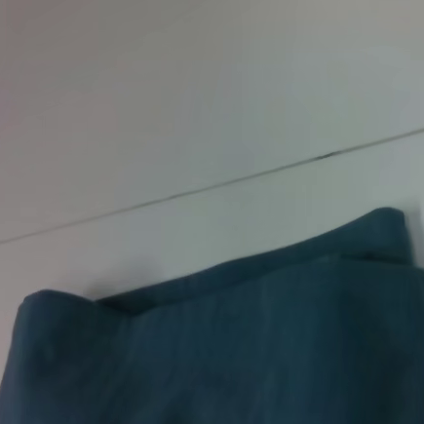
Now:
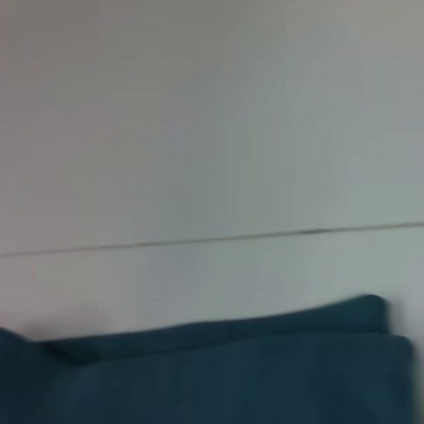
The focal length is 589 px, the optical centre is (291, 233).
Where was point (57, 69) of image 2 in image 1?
[60, 41]
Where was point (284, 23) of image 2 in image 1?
out of view
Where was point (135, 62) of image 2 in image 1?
[130, 19]
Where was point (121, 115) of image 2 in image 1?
[125, 75]
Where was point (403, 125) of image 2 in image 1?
[392, 29]
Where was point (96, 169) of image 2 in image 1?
[112, 132]
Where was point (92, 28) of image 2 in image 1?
out of view
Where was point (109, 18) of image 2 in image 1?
out of view
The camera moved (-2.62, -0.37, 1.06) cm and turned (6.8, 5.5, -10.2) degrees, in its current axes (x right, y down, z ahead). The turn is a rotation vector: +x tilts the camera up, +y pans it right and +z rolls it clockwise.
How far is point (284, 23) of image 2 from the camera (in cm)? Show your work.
Same point in image 1: out of view, so can't triangulate
Depth ≈ 49.1 cm
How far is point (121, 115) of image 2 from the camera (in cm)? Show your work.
Same point in image 1: (125, 75)
Lens distortion: small
Corrected for the turn = (125, 75) rotated by (-6.8, -5.5, 10.2) degrees = (93, 112)
Shift in x = 93 - 121 = -28 px
Pixels from centre = 93 - 291 = -198 px
Depth = (focal length * move right - pixels from centre * move ahead) / shift = (589 * (-2.62) - (-198) * 1.06) / (-28) = (-1543.18 - (-209.88)) / (-28) = -1333.3 / (-28) = 47.6 cm
